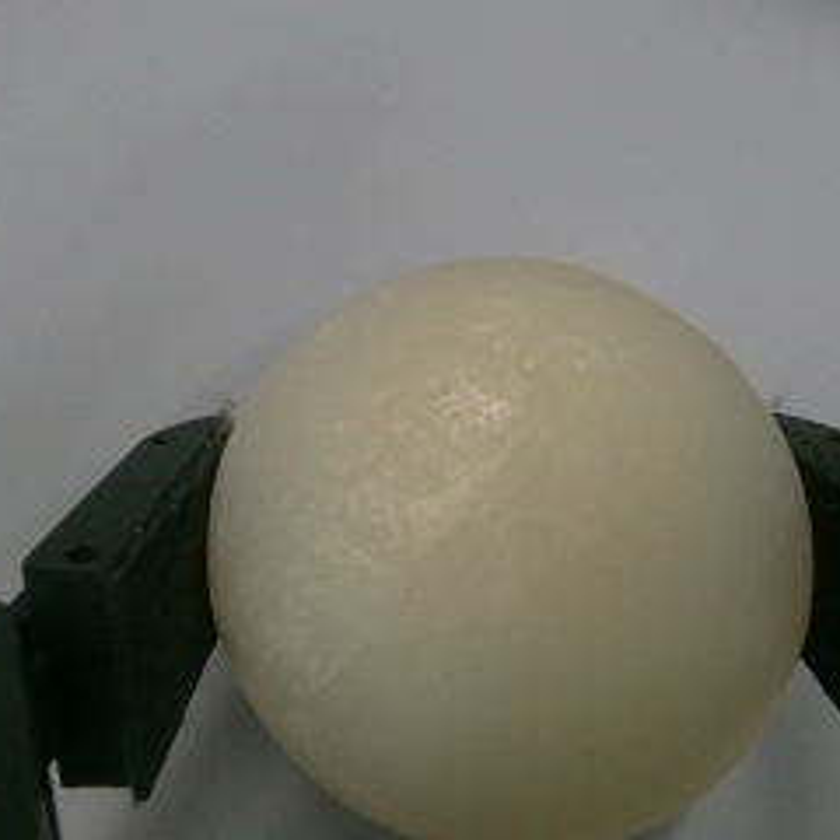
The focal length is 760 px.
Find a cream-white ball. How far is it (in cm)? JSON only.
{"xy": [512, 519], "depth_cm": 7.0}
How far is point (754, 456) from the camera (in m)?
0.077
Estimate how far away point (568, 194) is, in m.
0.141
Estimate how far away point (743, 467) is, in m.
0.076
